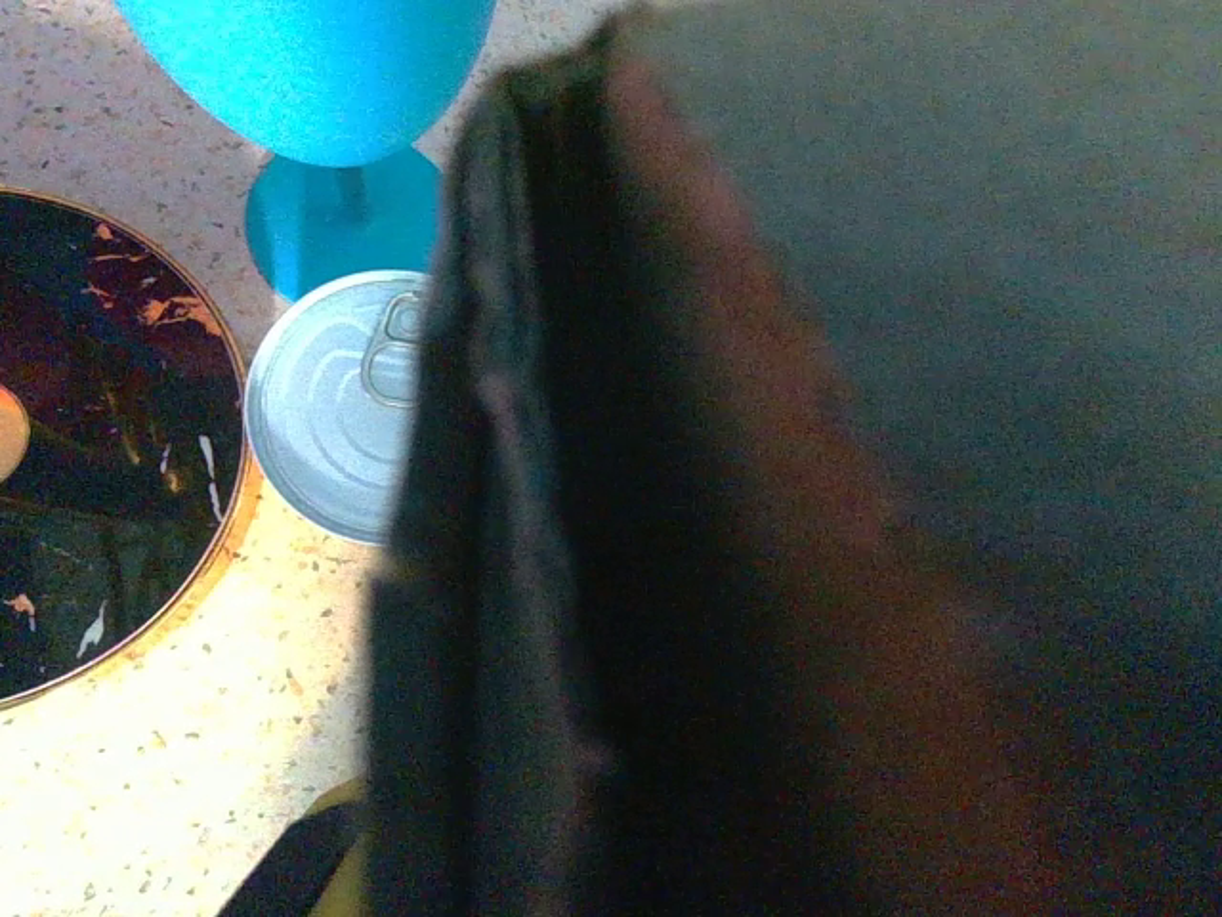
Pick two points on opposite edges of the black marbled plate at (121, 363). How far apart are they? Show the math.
True size: about 12.5 cm
Opposite edges: (122, 228), (122, 644)
Size in pixels = 644 - 228 = 416 px
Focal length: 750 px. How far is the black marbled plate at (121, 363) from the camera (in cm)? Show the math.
Depth = focal length * true size / size in pixels = 750 * 12.5 / 416 = 22.5 cm
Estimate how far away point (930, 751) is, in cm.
17.7
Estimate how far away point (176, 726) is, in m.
0.22
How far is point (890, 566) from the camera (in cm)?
19.1
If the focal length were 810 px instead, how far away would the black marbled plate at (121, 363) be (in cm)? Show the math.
Depth = focal length * true size / size in pixels = 810 * 12.5 / 416 = 24.3 cm
